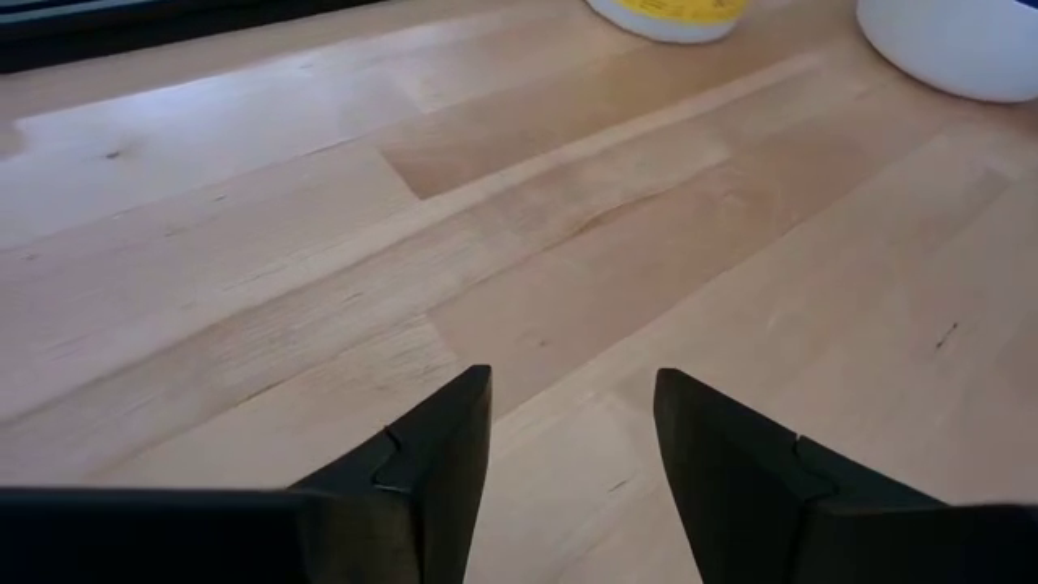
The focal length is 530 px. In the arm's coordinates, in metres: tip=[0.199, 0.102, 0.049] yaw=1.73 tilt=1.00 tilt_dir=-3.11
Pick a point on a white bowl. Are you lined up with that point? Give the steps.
White bowl: at (960, 42)
Spot straight below the gripper: (522, 474)
Error right in the picture ≈ 0.240 m
Error up in the picture ≈ 0.237 m
Picture right, in the arm's axes = (cos(yaw), sin(yaw)) = (cos(1.73), sin(1.73)) = (-0.159, 0.987)
Picture up, in the arm's axes = (-sin(yaw), cos(yaw)) = (-0.987, -0.159)
Move = error right * picture right + error up * picture up = 0.240 * (-0.159, 0.987) + 0.237 * (-0.987, -0.159) = (-0.272, 0.199) m
New position = tip + move = (0.199, 0.102) + (-0.272, 0.199) = (-0.073, 0.301) m
Length of the move = sqrt((-0.272)^2 + 0.199^2) = 0.337 m
Lined up (within 0.02 m)? 0.337 >= 0.02, so no
